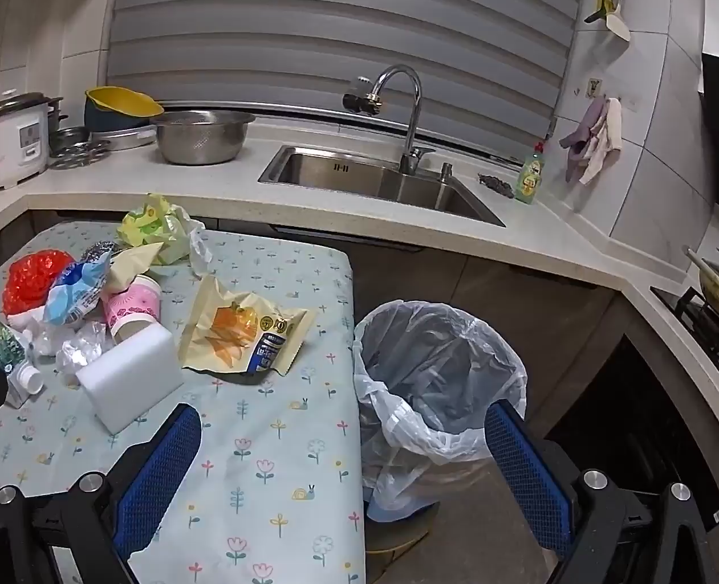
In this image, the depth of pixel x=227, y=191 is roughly 62.4 centimeters.
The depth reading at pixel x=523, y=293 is 77.9 centimeters.
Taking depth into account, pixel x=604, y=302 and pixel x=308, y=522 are 94.2 centimeters apart.
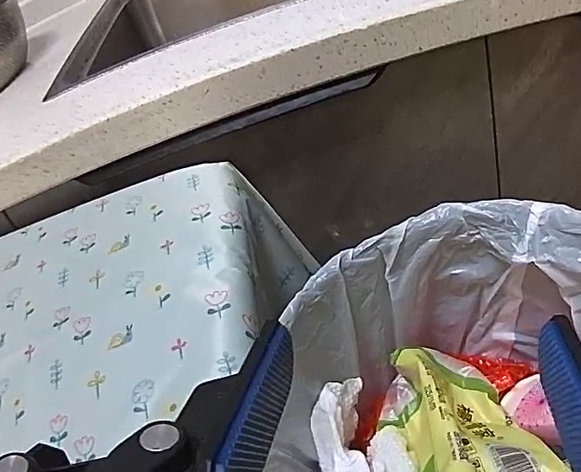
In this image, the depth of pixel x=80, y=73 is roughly 59.7 centimeters.
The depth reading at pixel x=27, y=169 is 45.6 centimeters.
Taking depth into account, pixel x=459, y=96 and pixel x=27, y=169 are 41.5 centimeters apart.
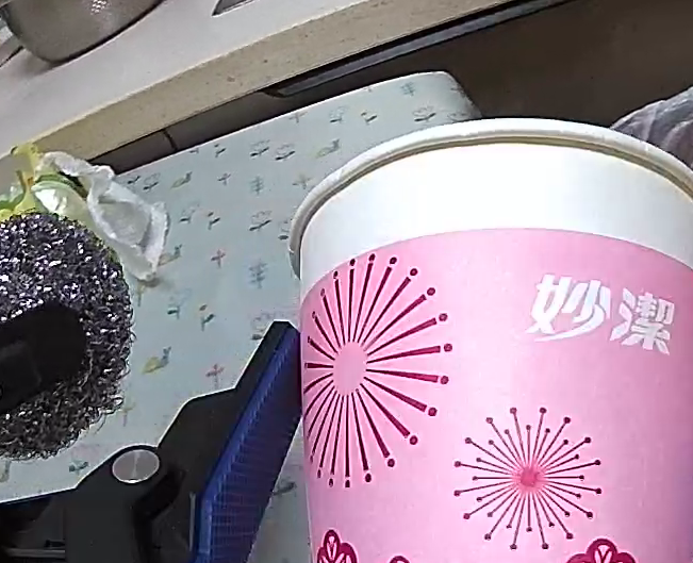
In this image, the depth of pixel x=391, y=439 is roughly 8.7 centimeters.
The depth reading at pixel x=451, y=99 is 45.2 centimeters.
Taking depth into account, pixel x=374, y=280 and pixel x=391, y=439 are 2.3 centimeters apart.
